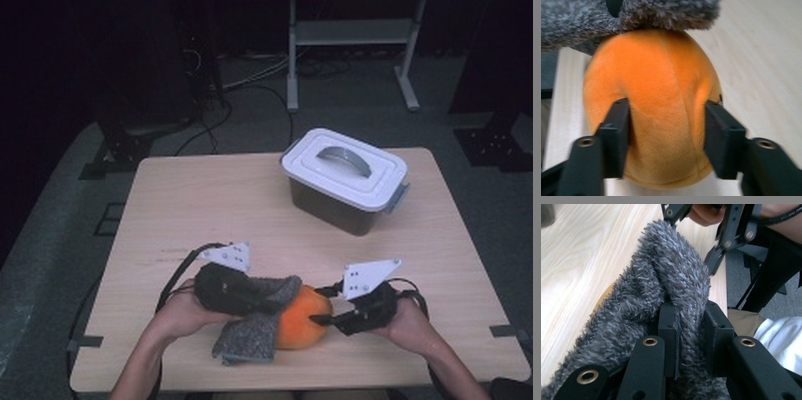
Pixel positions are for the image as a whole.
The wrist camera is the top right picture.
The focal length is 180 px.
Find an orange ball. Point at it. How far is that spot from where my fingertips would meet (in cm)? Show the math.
Where the fingertips would meet: at (661, 109), depth ≈ 11.2 cm
Orange ball: at (658, 82), depth ≈ 8.6 cm
Forward = object depth − fingertip depth = 8.6 − 11.2 = -2.6 cm
Right of the fingertips ≈ -0.3 cm
Down from the fingertips ≈ -1.4 cm
Distance = √(forward² + right² + down²) = √((-2.6)² + (-0.3)² + (-1.4)²) = 3.0 cm
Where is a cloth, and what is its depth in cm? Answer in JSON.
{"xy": [596, 16], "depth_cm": 11.6}
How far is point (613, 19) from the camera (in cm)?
11.5
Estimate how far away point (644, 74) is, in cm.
8.8
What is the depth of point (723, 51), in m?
0.295
